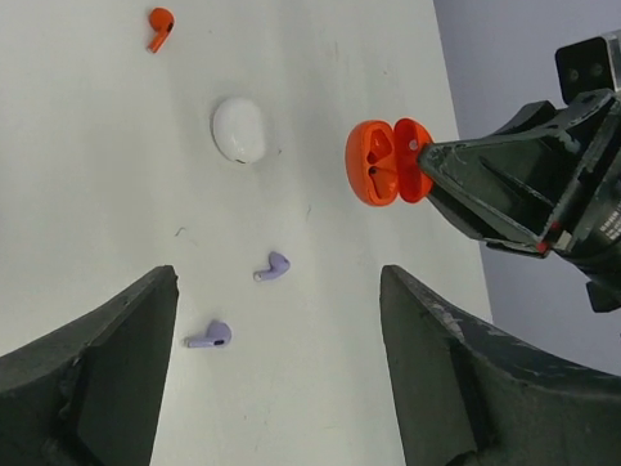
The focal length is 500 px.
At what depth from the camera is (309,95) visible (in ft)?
1.490

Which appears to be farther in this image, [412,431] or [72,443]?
[412,431]

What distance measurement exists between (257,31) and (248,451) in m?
0.324

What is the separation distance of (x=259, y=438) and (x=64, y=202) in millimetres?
209

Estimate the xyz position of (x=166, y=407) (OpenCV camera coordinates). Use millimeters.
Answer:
(-87, 105, 303)

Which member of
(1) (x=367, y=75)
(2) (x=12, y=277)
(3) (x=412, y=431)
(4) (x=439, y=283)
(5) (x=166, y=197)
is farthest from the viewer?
(4) (x=439, y=283)

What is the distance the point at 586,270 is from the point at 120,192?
297 mm

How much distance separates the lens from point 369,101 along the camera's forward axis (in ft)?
1.760

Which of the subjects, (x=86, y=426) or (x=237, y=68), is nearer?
(x=86, y=426)

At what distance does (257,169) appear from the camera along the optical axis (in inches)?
15.35

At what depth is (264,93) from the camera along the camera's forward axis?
1.332 feet

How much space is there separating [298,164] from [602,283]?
24.0cm

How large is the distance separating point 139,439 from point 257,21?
1.231 ft

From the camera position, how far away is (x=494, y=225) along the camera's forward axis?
283 mm

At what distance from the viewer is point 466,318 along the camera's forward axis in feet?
0.339

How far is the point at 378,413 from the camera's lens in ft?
1.560

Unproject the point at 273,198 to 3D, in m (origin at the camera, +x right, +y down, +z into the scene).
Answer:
(-0.030, -0.027, 0.399)

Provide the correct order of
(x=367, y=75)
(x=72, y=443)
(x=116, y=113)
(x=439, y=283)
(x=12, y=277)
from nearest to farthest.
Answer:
(x=72, y=443)
(x=12, y=277)
(x=116, y=113)
(x=367, y=75)
(x=439, y=283)

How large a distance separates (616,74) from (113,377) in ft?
1.116

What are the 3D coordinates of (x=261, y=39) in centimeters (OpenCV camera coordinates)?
(-4.1, -16.2, 41.1)

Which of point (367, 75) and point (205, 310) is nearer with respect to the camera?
point (205, 310)

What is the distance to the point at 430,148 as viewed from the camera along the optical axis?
265 millimetres

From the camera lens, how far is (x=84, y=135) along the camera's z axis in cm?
28.1
